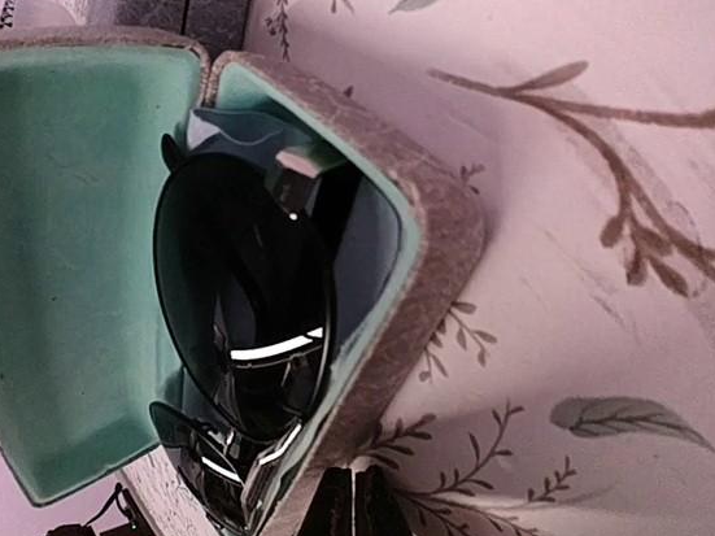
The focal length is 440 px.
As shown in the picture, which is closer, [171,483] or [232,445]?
[232,445]

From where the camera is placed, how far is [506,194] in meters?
0.06

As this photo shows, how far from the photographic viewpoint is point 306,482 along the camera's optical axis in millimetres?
87

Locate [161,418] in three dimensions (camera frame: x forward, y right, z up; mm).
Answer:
(122, -60, -47)

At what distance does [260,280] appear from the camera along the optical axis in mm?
75

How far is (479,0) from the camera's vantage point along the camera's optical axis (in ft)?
0.19

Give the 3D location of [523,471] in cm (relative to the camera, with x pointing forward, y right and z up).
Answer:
(6.6, 2.8, -3.4)

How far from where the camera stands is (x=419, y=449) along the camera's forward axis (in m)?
0.08

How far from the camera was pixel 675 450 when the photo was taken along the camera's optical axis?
0.05 metres

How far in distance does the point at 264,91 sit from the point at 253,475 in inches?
3.29

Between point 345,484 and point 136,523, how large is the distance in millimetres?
564

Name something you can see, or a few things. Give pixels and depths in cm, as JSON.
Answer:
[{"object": "light blue cloth", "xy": [234, 129], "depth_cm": 7.4}, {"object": "sunglasses", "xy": [247, 299], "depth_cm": 7.8}, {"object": "case", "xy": [430, 273], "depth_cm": 5.9}]

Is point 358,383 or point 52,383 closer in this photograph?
point 358,383

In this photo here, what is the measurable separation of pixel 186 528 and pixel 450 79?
0.34m

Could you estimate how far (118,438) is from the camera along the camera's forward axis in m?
0.13

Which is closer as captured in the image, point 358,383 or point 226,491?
point 358,383

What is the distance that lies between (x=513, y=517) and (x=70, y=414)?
5.00 inches

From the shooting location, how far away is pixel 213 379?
9.0 centimetres
